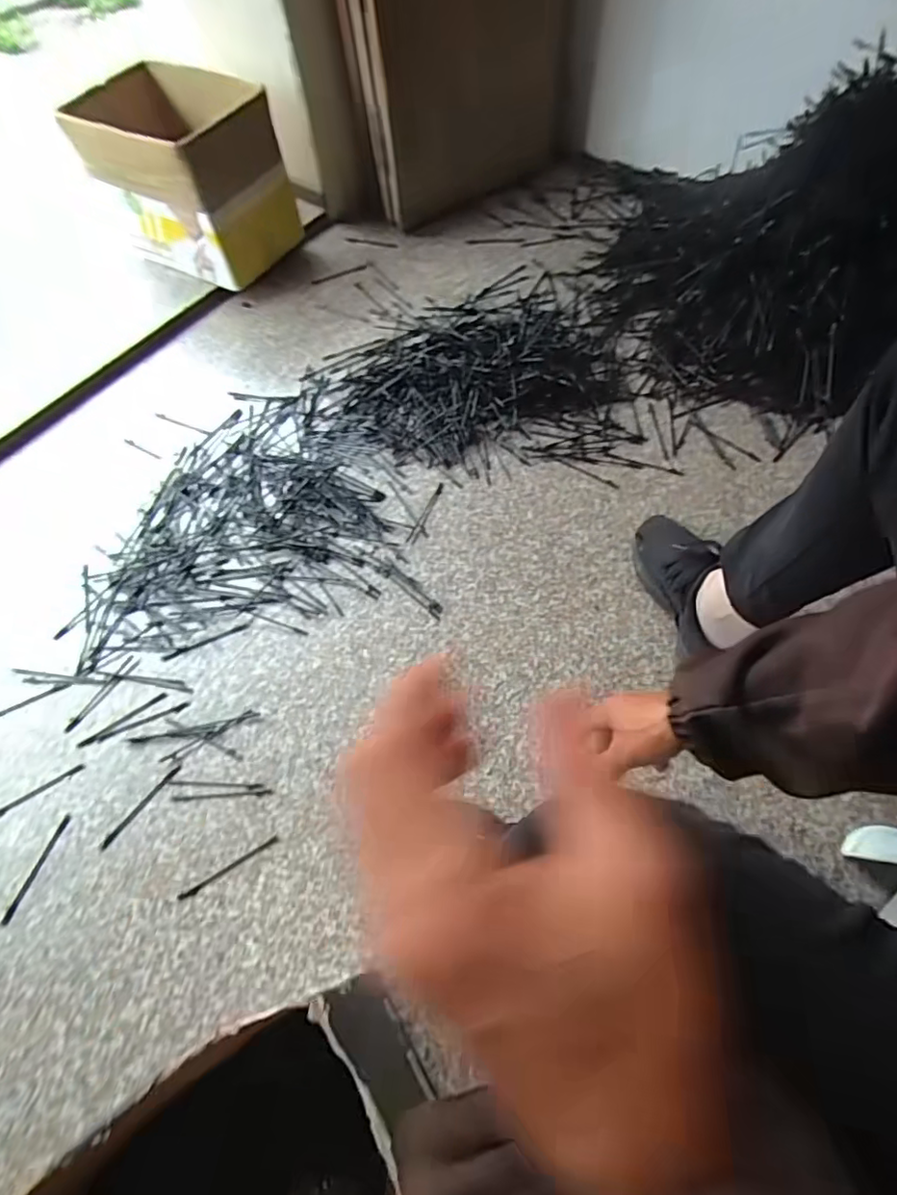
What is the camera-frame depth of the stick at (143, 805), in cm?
66.5
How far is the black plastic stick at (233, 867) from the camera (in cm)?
62.9
